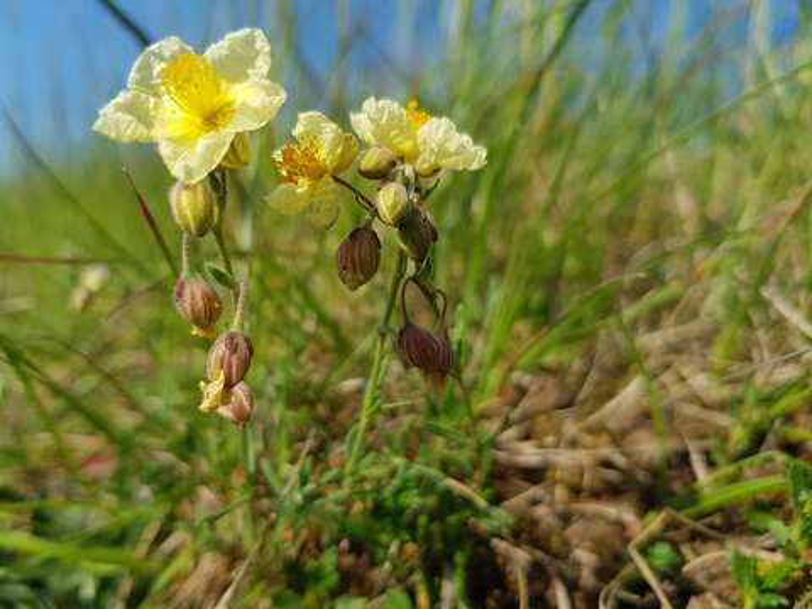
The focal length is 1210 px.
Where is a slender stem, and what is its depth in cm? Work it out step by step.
Location: (374, 374)
Endpoints: (347, 482), (403, 252)
Span in the image = sqrt((403 - 347)^2 + (482 - 252)^2) = 237 px
Real span: about 3.3 cm
Distance from the camera = focal length * real span / span in the image = 1210 * 3.3 / 237 = 16.8 cm
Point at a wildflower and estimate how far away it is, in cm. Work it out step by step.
Location: (195, 100)
Endpoints: (104, 134), (269, 68)
Span in the image = sqrt((269 - 104)^2 + (134 - 68)^2) = 178 px
Real span: about 2.5 cm
Distance from the camera = focal length * real span / span in the image = 1210 * 2.5 / 178 = 17.0 cm
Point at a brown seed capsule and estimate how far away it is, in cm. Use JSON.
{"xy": [357, 257], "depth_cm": 16.1}
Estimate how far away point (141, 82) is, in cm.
17.2
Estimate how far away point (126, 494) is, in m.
0.20
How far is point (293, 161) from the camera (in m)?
0.16
